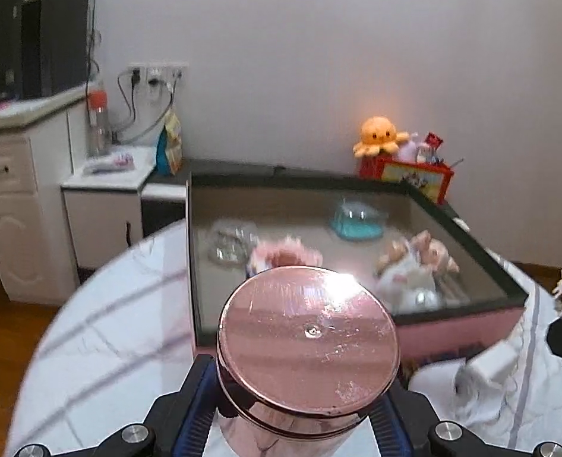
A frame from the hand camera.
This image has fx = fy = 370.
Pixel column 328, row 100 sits 138.4 cm from the camera.
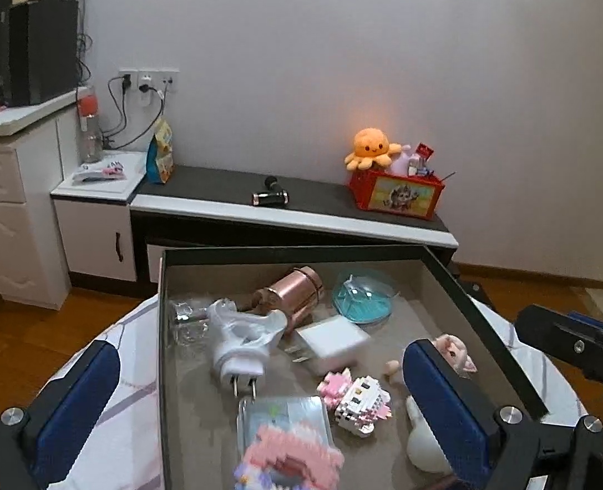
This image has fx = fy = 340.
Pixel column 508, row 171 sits 147.1 cm from the camera.
